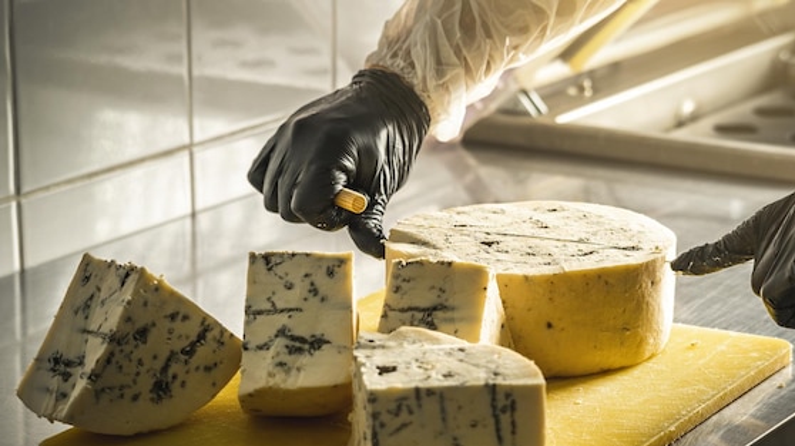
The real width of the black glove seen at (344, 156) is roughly 9 centimeters.
